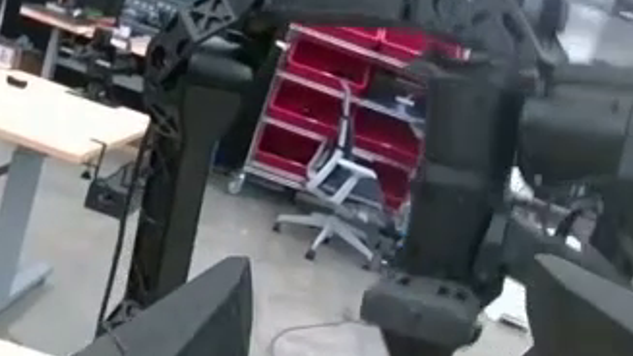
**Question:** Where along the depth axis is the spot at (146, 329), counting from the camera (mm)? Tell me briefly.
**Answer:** In this image, the depth of the spot at (146, 329) is roughly 76 mm.

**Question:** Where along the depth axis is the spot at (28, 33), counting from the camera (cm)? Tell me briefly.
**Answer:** Seen from the camera, the spot at (28, 33) lies at a depth of 436.4 cm.

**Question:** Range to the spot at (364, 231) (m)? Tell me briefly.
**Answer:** The estimated depth of the spot at (364, 231) from the camera is 3.881 m.

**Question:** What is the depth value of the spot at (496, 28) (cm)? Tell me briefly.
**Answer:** The spot at (496, 28) appears at a camera distance of 33.2 cm.

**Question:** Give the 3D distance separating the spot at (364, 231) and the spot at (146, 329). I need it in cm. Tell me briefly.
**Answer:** The straight-line distance between the spot at (364, 231) and the spot at (146, 329) is 383.1 cm.

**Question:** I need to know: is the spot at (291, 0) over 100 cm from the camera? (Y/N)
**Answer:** N

